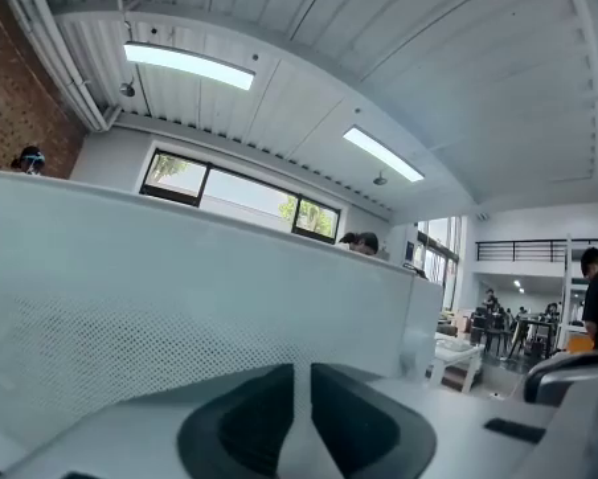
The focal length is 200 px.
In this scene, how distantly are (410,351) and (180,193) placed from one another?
345.2 cm

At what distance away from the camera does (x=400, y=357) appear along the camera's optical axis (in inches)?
5.88

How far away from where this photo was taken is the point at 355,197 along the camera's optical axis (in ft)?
12.889

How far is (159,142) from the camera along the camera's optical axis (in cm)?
261.1

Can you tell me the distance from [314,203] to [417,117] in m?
2.335

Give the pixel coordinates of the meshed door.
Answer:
(167, 316)

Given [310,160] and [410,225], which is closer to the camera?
[310,160]

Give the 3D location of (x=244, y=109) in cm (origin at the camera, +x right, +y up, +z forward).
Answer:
(-67.6, 164.5, 229.7)

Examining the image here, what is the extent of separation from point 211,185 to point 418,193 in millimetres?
3607

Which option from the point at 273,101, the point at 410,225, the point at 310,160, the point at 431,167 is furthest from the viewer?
the point at 410,225

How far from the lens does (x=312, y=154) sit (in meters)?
3.026

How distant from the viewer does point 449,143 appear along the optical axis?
6.458 ft

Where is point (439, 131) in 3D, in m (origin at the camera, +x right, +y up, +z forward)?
(1.567, 1.275, 1.900)

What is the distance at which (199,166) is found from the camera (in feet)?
9.986

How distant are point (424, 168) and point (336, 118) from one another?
4.927ft

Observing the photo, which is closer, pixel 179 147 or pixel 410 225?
pixel 179 147

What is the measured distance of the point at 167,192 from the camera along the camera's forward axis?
9.160 feet

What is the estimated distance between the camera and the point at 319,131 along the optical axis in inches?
98.80
